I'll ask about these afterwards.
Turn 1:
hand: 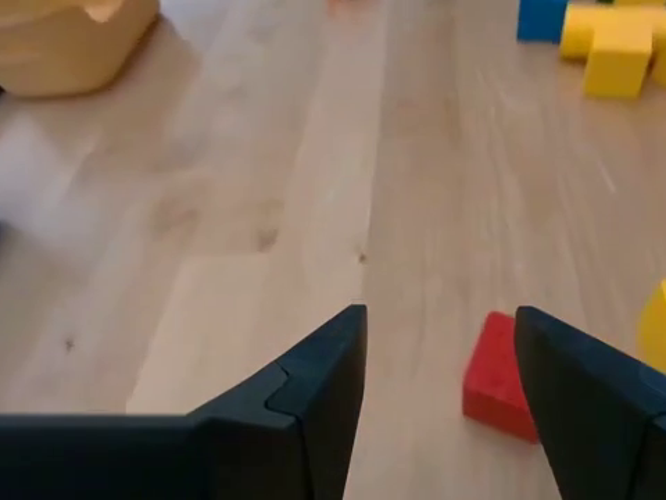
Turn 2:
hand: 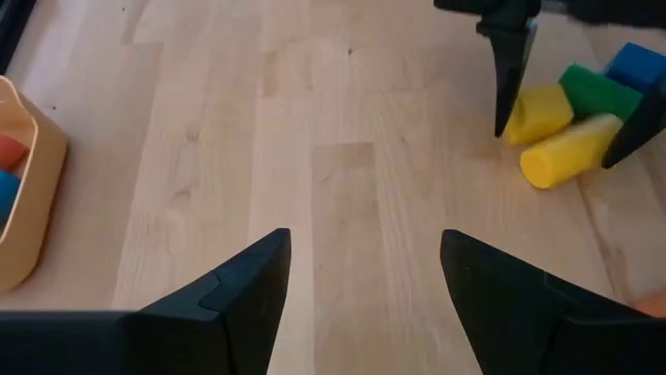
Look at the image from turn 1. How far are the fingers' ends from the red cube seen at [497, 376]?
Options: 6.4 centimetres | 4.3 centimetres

4.3 centimetres

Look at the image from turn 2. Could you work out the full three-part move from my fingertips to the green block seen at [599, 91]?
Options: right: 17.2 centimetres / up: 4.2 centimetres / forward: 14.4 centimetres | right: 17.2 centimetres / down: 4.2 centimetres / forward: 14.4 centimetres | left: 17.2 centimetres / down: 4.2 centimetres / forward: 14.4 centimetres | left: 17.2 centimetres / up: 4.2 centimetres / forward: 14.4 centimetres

right: 17.2 centimetres / up: 4.2 centimetres / forward: 14.4 centimetres

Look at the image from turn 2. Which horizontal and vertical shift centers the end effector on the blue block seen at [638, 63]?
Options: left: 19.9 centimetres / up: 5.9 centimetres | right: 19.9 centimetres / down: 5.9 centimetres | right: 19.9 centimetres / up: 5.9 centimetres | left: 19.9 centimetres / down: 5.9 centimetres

right: 19.9 centimetres / up: 5.9 centimetres

